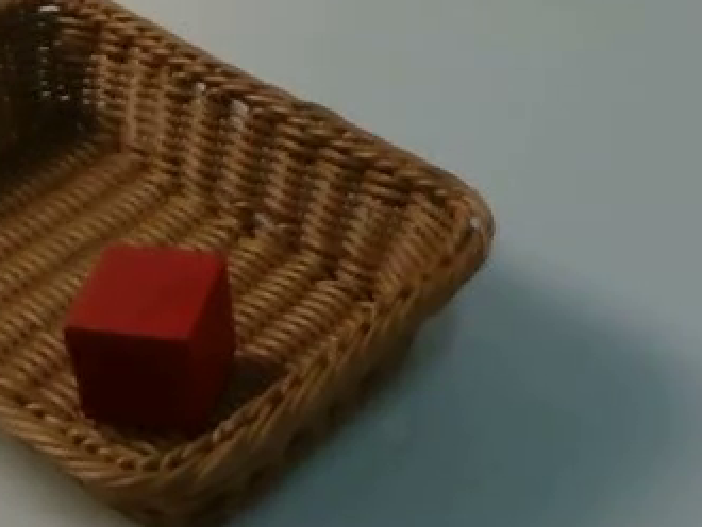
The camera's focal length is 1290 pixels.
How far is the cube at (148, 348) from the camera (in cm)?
50.7
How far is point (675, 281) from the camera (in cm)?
56.6
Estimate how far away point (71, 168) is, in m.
0.624
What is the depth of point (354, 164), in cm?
53.6
